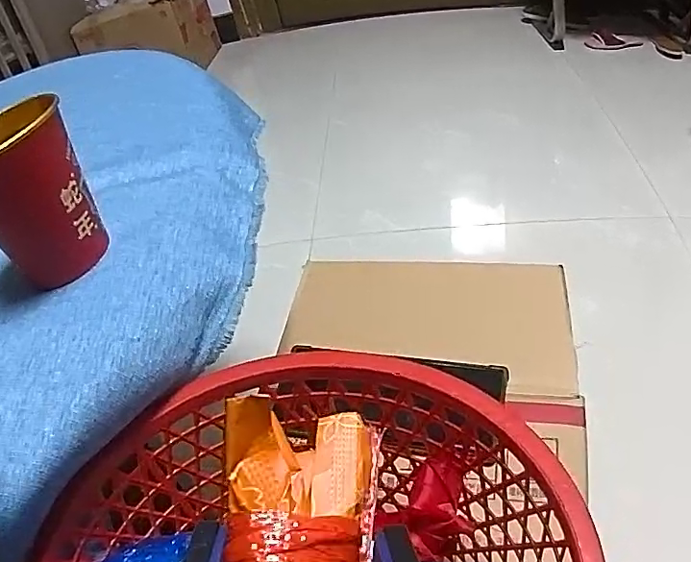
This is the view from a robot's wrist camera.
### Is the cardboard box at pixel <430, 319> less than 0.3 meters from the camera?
No.

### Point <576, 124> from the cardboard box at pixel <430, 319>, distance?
1.28 meters.

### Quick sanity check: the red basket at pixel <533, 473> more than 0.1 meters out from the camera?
Yes.

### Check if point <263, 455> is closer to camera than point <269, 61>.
Yes.

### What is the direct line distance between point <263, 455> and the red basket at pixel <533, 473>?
0.14 meters.

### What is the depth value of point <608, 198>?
1.25 meters.

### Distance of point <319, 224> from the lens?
1.33 meters.

